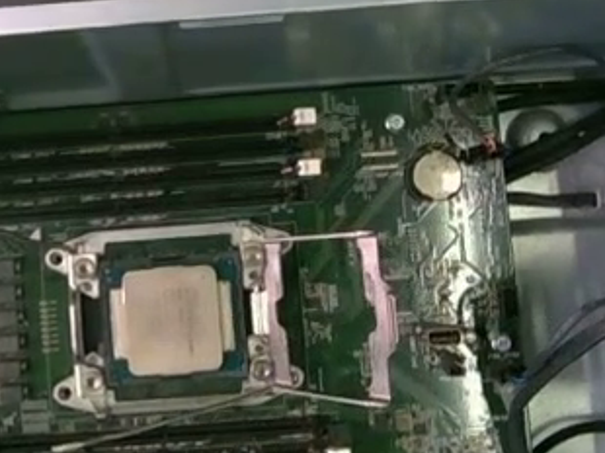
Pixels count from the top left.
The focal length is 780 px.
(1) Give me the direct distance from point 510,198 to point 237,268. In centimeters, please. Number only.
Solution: 12.4
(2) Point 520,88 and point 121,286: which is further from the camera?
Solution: point 520,88
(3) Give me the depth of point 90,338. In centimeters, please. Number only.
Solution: 31.4
